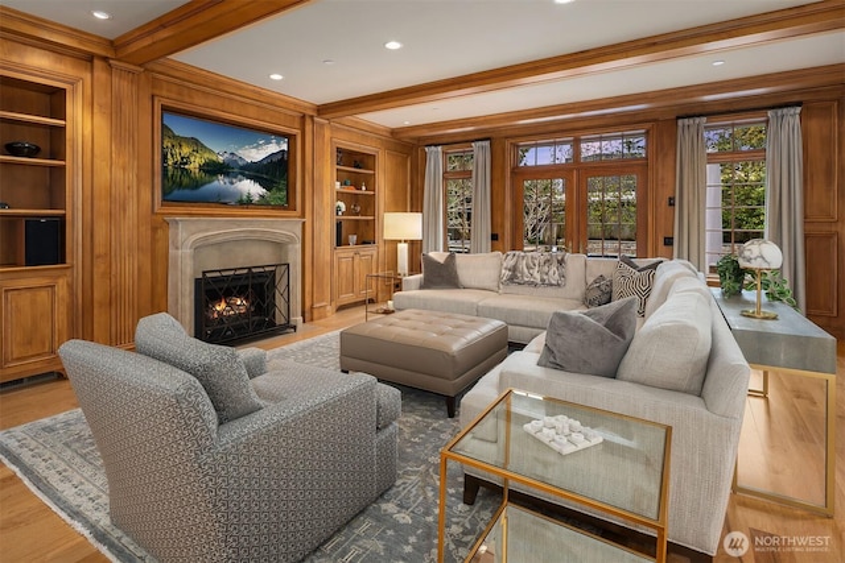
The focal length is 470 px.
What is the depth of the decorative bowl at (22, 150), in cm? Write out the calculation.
Opposite edges: (4, 148), (41, 150)
True span ~ 27.7 cm
Span in the image = sqrt((41 - 4)**2 + (150 - 148)**2) = 37 px
Distance from the camera = focal length * true span / span in the image = 470 * 27.7 / 37 = 351.9 cm
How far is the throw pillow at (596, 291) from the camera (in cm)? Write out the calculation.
Opposite edges: (598, 275), (598, 306)
True span ~ 29.0 cm
Span in the image = 306 - 275 = 31 px
Distance from the camera = focal length * true span / span in the image = 470 * 29.0 / 31 = 439.7 cm
